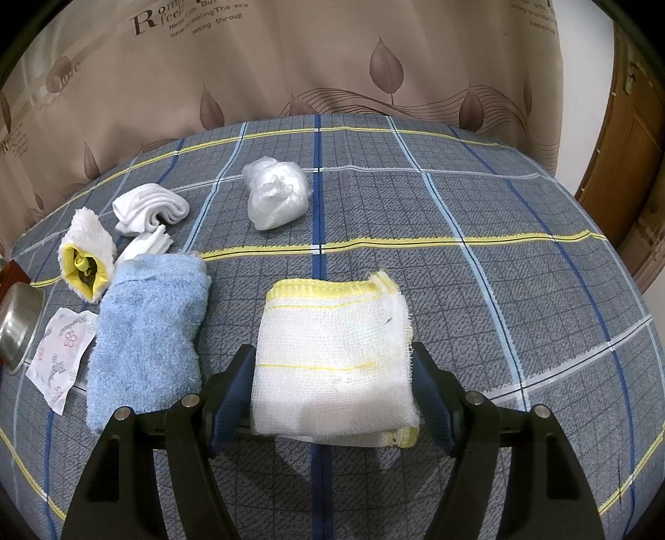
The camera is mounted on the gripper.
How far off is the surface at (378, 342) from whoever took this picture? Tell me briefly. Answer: Roughly 3.9 inches.
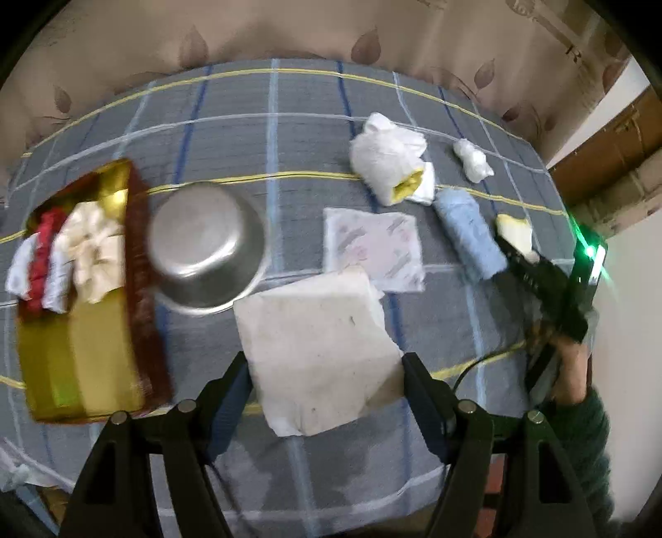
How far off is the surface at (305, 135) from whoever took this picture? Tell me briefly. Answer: Roughly 10.5 inches.
